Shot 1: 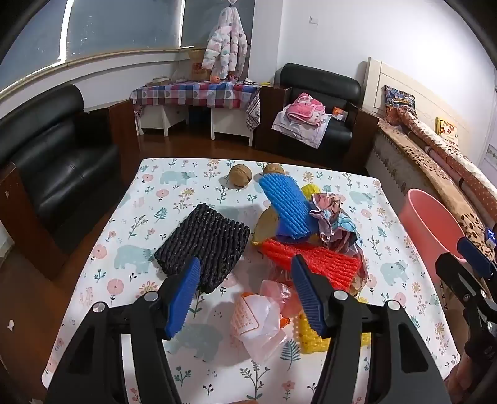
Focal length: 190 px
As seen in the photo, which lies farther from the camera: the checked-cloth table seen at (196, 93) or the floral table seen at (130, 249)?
The checked-cloth table.
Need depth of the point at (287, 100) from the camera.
4.3ft.
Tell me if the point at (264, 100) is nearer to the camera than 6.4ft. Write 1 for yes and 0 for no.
1
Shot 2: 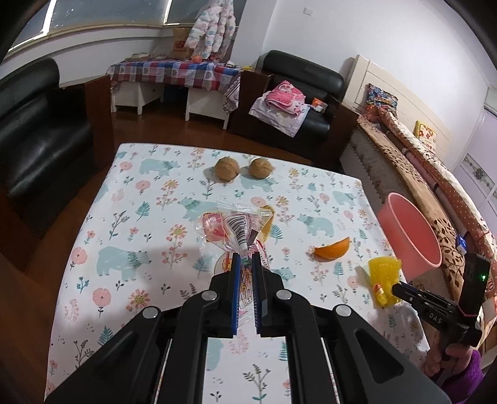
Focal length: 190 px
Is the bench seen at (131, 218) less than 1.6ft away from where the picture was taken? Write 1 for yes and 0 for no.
1
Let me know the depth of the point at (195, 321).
0.2ft.
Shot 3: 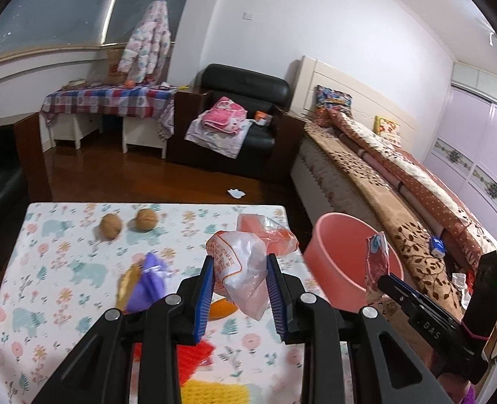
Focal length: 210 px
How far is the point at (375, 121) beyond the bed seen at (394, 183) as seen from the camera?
3.4ft.
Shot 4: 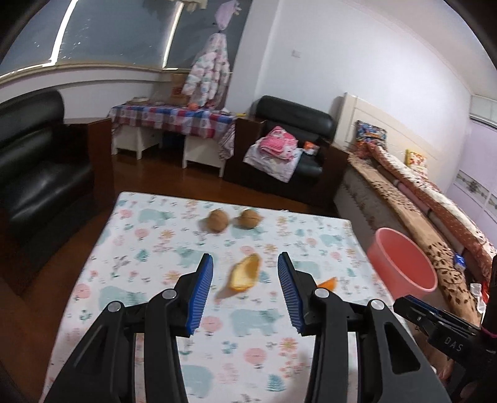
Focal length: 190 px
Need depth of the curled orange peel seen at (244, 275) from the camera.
0.8ft.
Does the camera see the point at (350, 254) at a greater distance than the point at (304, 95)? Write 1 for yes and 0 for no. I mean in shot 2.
0
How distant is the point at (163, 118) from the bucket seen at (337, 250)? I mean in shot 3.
4.3ft.
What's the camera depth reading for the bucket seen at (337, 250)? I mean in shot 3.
1.5ft.
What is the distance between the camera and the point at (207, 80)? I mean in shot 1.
4.7ft.
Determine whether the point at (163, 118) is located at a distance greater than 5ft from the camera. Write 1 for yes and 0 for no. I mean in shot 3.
0
